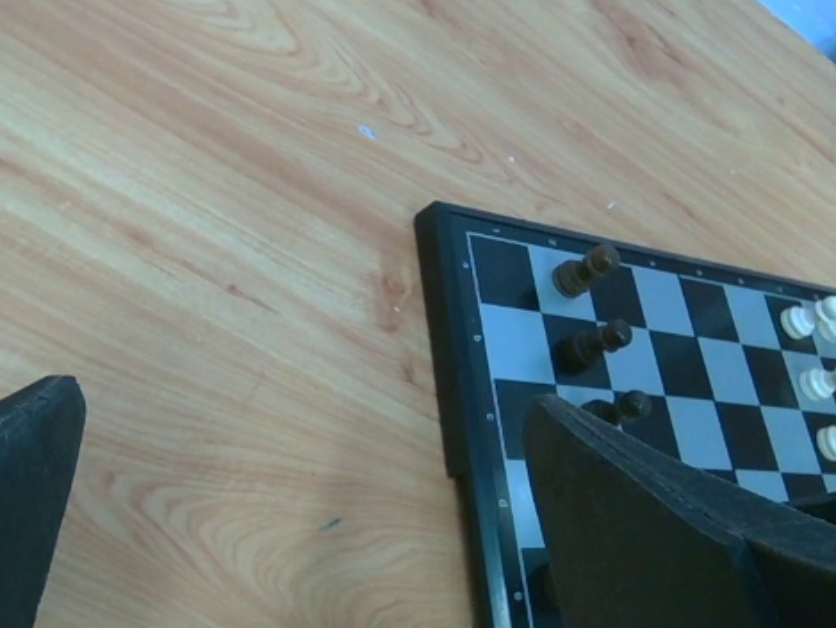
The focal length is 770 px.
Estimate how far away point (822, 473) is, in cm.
36.2
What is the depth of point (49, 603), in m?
0.215
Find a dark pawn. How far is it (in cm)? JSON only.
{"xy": [576, 273], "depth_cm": 32.4}
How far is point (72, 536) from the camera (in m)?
0.225
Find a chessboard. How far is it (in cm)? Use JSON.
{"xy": [713, 359], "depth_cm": 36.0}
